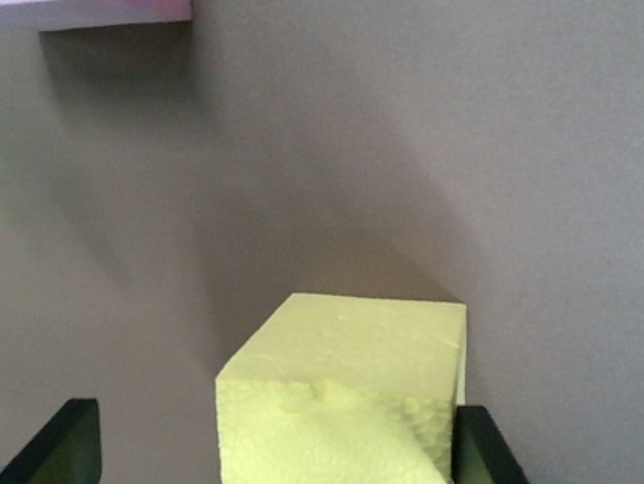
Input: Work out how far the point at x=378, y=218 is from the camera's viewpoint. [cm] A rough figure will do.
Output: 20
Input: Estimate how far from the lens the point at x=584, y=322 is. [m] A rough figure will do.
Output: 0.19
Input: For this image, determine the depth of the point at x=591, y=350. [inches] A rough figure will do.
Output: 7
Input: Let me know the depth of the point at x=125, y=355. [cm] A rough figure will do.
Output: 24
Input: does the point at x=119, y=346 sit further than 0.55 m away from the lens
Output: Nope
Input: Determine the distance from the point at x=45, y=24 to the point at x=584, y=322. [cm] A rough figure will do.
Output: 19
